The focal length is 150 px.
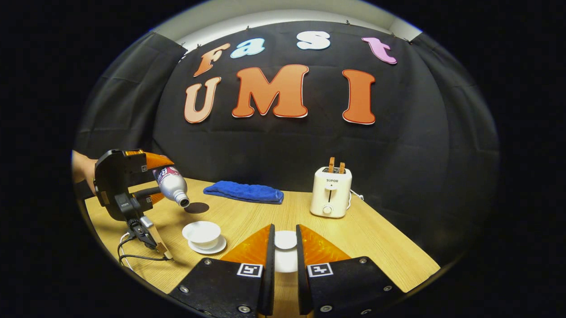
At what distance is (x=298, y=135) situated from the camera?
0.612 meters

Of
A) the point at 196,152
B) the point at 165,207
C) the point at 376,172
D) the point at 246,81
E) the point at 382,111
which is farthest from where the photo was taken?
the point at 196,152

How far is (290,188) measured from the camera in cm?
67.7

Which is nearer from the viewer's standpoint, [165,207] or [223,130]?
[165,207]

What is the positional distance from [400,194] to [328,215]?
1.359 ft

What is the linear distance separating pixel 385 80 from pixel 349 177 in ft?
1.802

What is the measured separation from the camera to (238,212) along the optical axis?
17.97 inches

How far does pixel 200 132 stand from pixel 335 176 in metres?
0.747

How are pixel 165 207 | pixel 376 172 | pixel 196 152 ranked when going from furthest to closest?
pixel 196 152
pixel 376 172
pixel 165 207

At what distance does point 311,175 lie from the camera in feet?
2.084

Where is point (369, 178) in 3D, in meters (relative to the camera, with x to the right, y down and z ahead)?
(0.385, 0.095, 0.553)

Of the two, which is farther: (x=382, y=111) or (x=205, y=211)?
(x=382, y=111)

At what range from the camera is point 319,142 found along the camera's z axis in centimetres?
59.4

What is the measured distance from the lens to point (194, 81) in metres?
0.715

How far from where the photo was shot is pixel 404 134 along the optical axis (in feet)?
1.472

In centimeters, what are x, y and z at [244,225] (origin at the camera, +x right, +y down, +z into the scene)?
(-11.4, 22.0, 37.1)

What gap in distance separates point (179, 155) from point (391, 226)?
1137 millimetres

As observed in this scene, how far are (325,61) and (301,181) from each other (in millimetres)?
674

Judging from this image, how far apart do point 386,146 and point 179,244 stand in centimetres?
79.9

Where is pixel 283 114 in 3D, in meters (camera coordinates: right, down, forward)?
(0.002, -0.223, 0.608)

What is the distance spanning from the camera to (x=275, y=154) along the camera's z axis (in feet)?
2.151

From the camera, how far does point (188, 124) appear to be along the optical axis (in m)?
0.734
